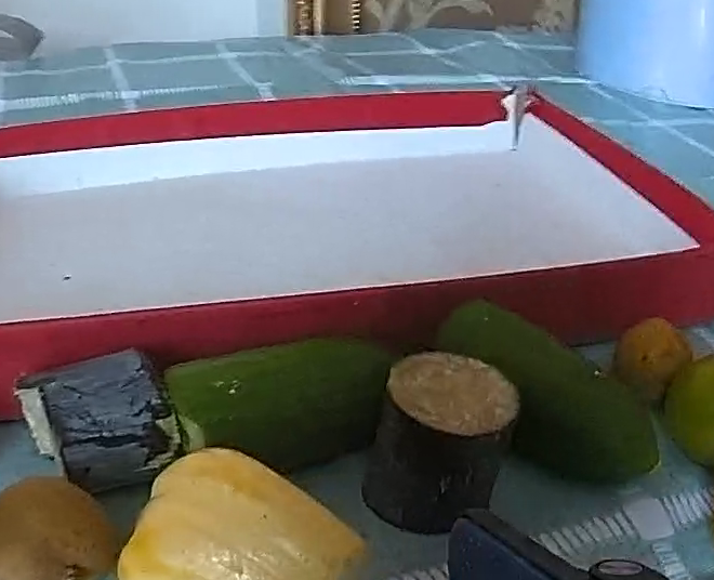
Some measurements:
Which is farther out, the point at <136, 21> or the shallow red box located at <285, 313>? Not visible? Then just say "not visible".
Answer: point at <136, 21>
Locate a small orange fruit and estimate the distance from the camera (millimeters). Not visible? Then just say "not visible".
Answer: <650, 351>, 247 mm
how far is the point at <35, 305> from the dark sugarcane stub located at <439, 440> in real life
(Unit: millimeters)
Not visible? Then just say "not visible".
Answer: 161
